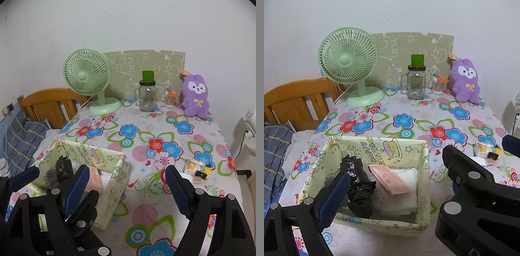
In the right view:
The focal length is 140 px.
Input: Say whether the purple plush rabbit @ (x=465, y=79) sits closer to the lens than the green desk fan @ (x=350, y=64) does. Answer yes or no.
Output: no
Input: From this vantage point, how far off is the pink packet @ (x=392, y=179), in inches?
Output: Roughly 8.8 inches.
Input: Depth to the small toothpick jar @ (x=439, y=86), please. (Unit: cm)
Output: It's about 58.3 centimetres away.
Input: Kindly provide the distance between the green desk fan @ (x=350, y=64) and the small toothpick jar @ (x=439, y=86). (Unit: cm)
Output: 39.7 centimetres or so.
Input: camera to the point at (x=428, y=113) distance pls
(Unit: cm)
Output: Approximately 48.4 centimetres.
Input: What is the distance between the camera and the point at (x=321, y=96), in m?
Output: 0.712 metres from the camera.
